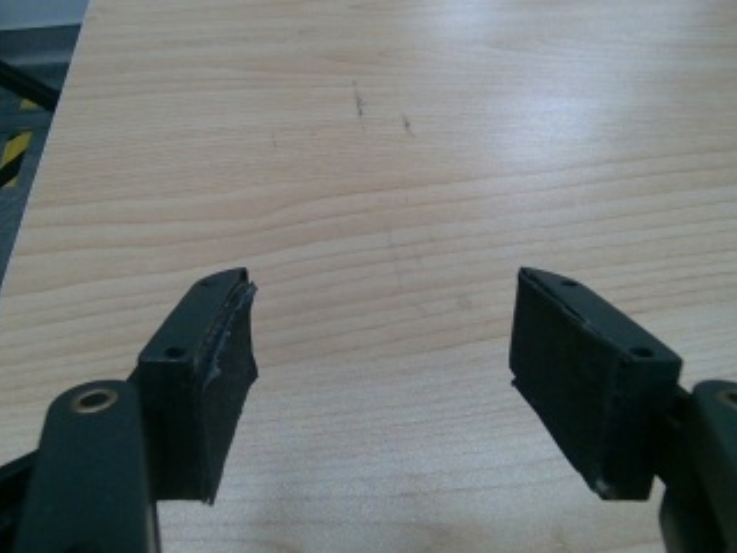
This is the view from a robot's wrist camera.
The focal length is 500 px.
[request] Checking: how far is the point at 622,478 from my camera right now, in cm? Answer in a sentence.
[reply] The distance between the lens and the point at 622,478 is 8.0 centimeters.
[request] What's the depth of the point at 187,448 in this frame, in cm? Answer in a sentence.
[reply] Looking through the camera, the point at 187,448 is about 7.0 centimeters away.
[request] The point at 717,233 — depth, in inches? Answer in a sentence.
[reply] The distance from the camera to the point at 717,233 is 8.2 inches.
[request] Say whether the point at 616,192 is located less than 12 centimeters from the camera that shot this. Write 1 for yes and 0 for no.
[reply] 0
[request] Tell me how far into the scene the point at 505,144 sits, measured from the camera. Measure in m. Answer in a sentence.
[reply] In camera coordinates, the point at 505,144 has a depth of 0.236 meters.
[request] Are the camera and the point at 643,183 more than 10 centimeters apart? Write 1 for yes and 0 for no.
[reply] 1
